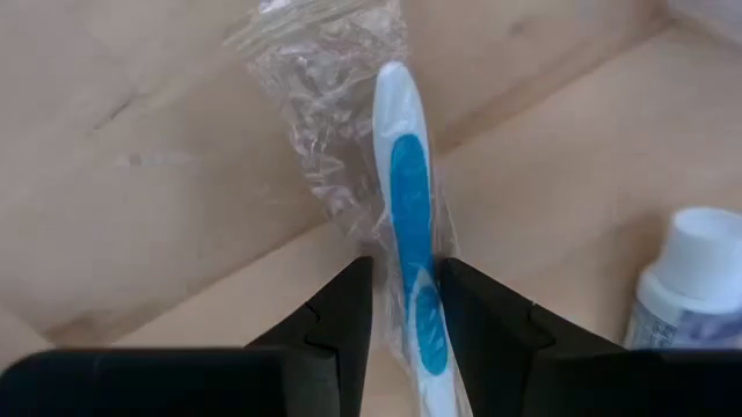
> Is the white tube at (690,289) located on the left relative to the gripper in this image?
No
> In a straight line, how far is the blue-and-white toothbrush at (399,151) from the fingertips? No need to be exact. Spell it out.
Four centimetres
